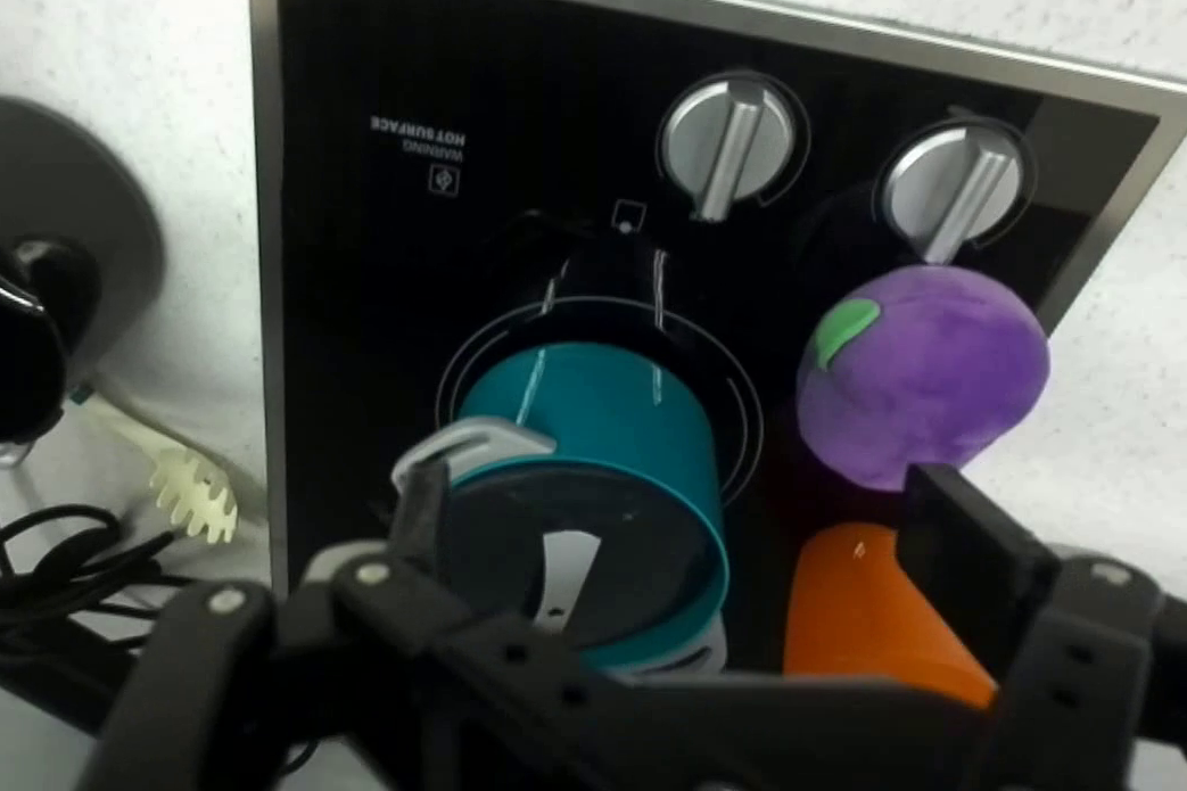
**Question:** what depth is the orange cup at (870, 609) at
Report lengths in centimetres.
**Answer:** roughly 33 cm

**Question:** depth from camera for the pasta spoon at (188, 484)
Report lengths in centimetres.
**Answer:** roughly 41 cm

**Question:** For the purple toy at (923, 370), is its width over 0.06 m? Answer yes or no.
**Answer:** yes

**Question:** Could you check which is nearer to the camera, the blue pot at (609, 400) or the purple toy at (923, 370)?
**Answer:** the purple toy

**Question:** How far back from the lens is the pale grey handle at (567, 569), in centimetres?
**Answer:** roughly 28 cm

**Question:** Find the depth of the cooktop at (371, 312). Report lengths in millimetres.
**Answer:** roughly 348 mm

